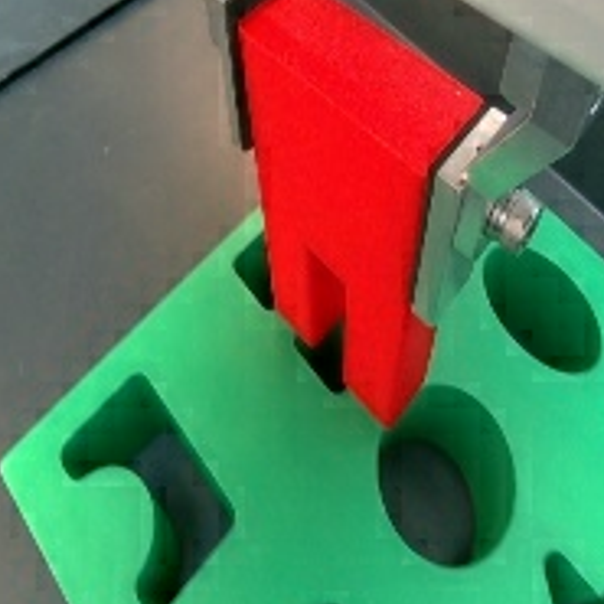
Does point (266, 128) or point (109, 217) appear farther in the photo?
point (109, 217)

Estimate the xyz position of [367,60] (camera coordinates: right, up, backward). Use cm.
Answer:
(1.6, 4.4, -12.4)

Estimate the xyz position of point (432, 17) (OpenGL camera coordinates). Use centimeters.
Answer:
(9.0, 14.7, -34.7)

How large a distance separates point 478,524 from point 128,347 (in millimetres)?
162

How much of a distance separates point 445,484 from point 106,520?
5.84 inches

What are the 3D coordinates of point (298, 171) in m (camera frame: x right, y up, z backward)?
(-0.001, 0.027, -0.142)

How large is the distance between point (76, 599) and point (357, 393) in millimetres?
110

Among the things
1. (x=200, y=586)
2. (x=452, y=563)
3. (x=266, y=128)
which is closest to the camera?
(x=266, y=128)

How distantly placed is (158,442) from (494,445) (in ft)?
0.495

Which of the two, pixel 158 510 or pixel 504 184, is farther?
pixel 158 510

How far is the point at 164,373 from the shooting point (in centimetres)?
20.6

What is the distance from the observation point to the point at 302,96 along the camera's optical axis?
0.410 ft

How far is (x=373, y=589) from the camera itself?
176mm

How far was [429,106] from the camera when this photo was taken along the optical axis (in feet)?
0.380

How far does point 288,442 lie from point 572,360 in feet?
0.460

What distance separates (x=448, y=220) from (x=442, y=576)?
11.1 centimetres

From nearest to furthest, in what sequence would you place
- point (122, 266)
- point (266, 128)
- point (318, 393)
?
point (266, 128) → point (318, 393) → point (122, 266)

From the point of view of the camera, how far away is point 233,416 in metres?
0.200

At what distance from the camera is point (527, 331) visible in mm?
259

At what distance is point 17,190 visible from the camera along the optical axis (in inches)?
11.90

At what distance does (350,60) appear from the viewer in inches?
4.89

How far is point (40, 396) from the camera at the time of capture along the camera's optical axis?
255 mm

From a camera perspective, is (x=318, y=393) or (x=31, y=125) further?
(x=31, y=125)
